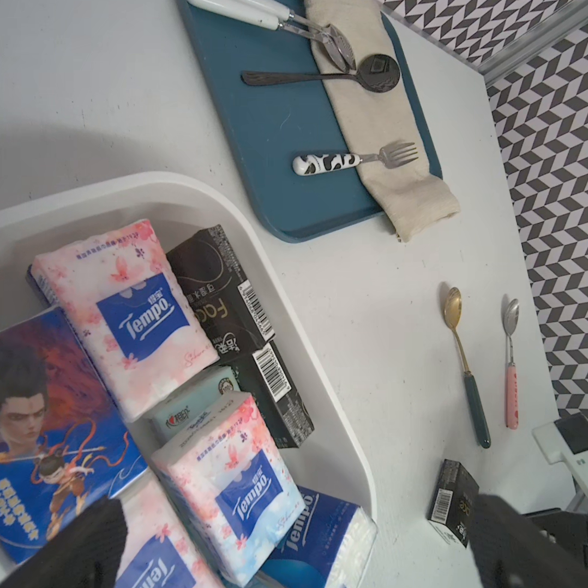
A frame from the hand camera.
**Question:** Judging sizes from this photo as if everything were the same distance away, would you underestimate or overestimate the size of the gold spoon seen at (467, 367) relative to the pocket tissues?
**Answer:** underestimate

**Question:** Suppose something hits the pink-handled spoon seen at (510, 367) on the side opposite the pocket tissues. Does the pink-handled spoon seen at (510, 367) move left or right in the image?
**Answer:** left

**Question:** To tow the pocket tissues over to the pink-handled spoon seen at (510, 367), which way should the robot drag it, right or left?
**Answer:** right

**Question:** First claim: the pink-handled spoon seen at (510, 367) is closer to the camera than the pocket tissues. Second claim: the pocket tissues is closer to the camera than the pink-handled spoon seen at (510, 367). Which should be accepted, the second claim or the first claim?
**Answer:** the second claim

